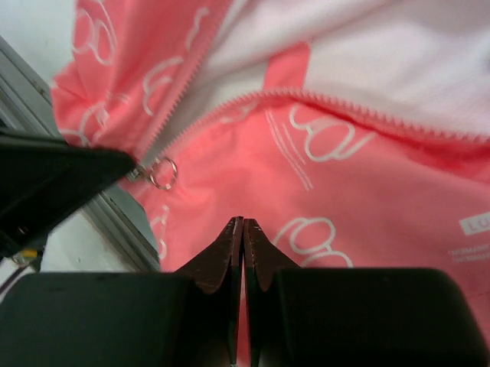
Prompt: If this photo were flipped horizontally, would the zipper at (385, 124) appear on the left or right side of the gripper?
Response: left

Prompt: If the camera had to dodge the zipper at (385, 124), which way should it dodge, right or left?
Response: left

